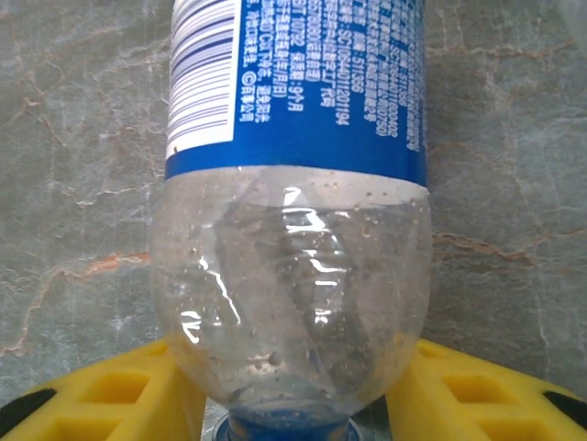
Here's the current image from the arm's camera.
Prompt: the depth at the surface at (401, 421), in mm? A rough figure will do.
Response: 82

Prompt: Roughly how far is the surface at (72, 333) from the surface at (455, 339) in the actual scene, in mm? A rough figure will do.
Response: 152

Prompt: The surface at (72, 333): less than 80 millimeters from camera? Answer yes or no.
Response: No

